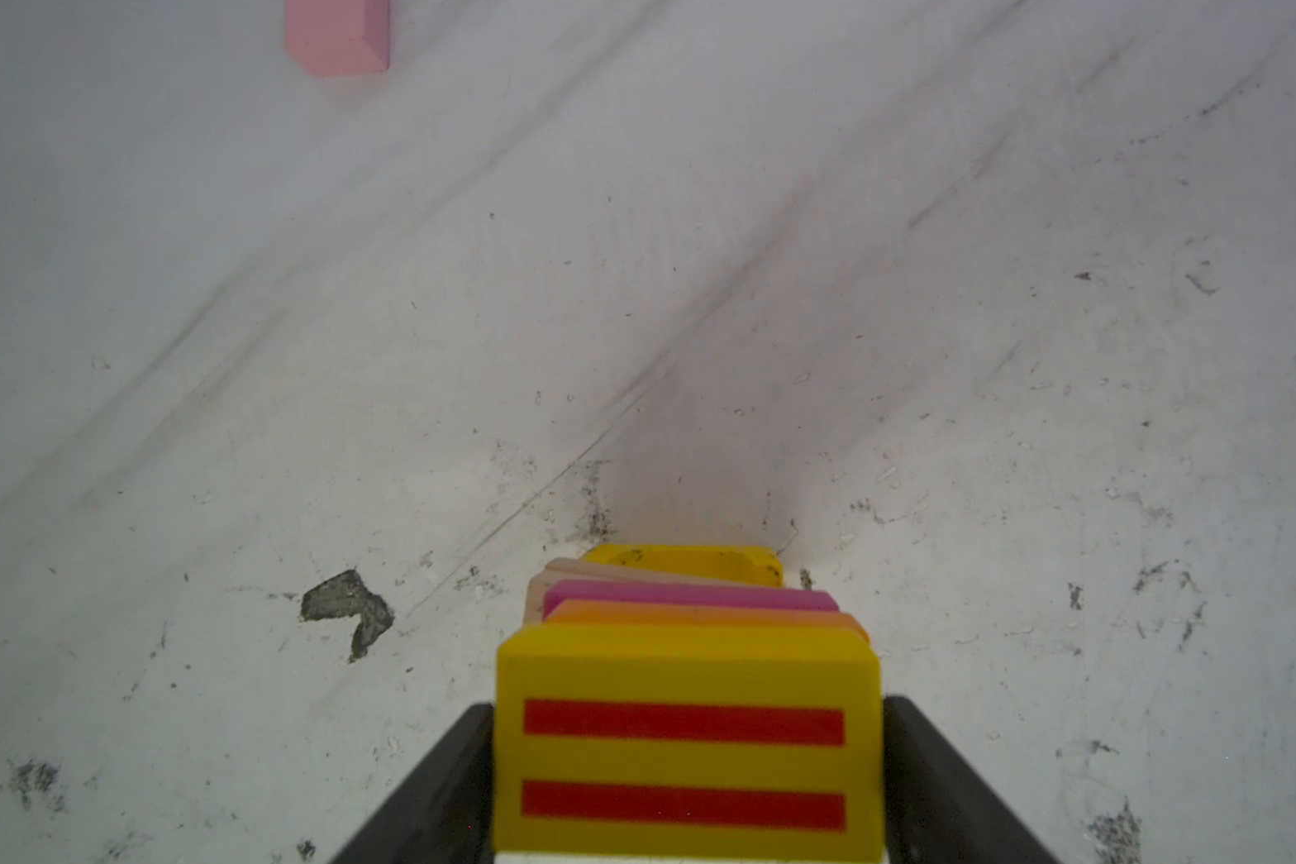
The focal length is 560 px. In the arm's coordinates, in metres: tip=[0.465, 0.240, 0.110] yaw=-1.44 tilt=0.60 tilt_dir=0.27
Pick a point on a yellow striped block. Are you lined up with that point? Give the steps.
Yellow striped block: pixel (686, 758)
Going straight down, the gripper lands at: (676, 728)
Error right in the image ~ 0.003 m
Error up in the image ~ 0.001 m
Image right, in the arm's axes = (cos(yaw), sin(yaw)) = (cos(-1.44), sin(-1.44)) = (0.130, -0.991)
Image up, in the arm's axes = (-sin(yaw), cos(yaw)) = (0.991, 0.130)
Move = error right * image right + error up * image up = 0.003 * (0.130, -0.991) + 0.001 * (0.991, 0.130) = (0.001, -0.003) m
Goal = tip + move = (0.465, 0.240) + (0.001, -0.003) = (0.466, 0.237) m
Length of the move = sqrt(0.001**2 + (-0.003)**2) = 0.003 m
Lined up (within 0.02 m)? 0.003 < 0.02, so yes
